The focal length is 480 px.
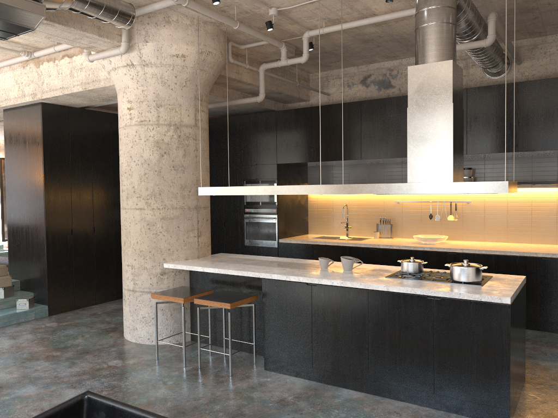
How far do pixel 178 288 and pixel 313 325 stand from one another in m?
1.64

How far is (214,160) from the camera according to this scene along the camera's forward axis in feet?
27.8

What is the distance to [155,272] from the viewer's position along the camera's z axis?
5.49 meters

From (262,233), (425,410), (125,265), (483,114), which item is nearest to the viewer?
(425,410)

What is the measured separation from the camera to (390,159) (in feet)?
23.2

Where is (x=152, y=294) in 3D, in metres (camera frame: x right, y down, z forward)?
(-1.30, 0.88, 4.97)

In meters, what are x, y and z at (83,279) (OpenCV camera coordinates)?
(-2.96, 1.07, 7.31)

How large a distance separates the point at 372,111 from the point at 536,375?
3923 mm

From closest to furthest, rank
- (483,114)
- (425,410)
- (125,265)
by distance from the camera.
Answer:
(425,410)
(125,265)
(483,114)

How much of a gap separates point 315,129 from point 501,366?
463 cm

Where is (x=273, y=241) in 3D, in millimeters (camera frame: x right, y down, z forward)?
(-84, 527, 7861)

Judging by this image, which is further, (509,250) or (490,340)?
(509,250)

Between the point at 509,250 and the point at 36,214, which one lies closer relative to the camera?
the point at 509,250

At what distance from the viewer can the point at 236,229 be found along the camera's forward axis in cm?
827

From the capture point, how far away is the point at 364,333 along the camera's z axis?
13.4 ft

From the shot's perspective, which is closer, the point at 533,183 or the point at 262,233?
the point at 533,183

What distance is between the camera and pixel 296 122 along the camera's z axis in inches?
297

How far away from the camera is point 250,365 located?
482 centimetres

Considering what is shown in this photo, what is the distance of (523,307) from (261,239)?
454 cm

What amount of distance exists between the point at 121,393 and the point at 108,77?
360 centimetres

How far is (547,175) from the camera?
21.7 ft

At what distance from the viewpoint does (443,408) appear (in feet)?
12.4

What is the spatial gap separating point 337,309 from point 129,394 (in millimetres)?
1937
